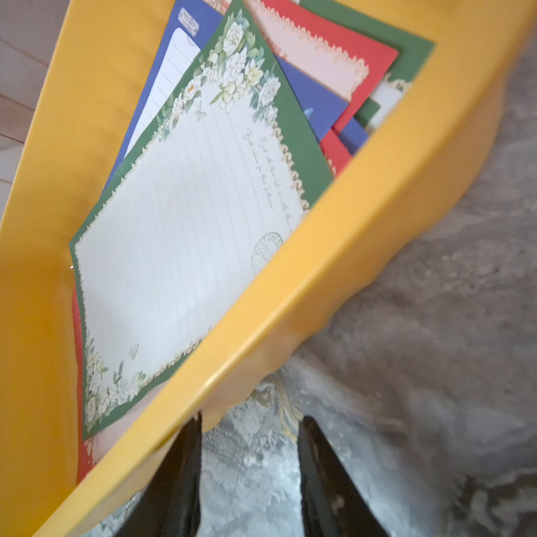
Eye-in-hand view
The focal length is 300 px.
gripper-frame in-plane fingertip move to the stationery paper near (222, 176) ... Left 2 cm, then up 6 cm
measured depth of the stationery paper near (222, 176) ... 16 cm
